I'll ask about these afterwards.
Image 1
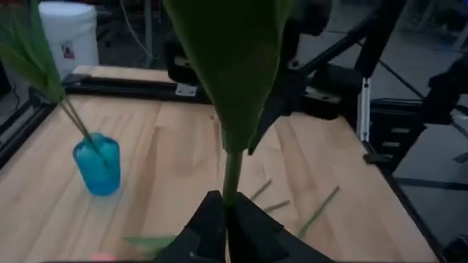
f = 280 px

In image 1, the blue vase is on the left.
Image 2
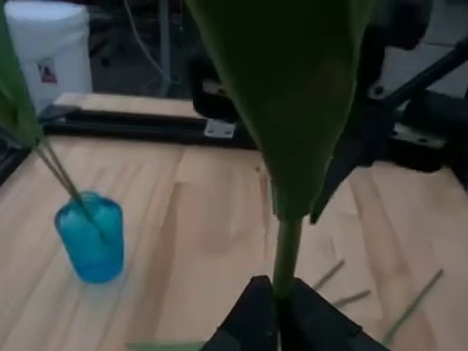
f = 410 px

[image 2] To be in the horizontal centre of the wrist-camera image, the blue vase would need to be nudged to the right.
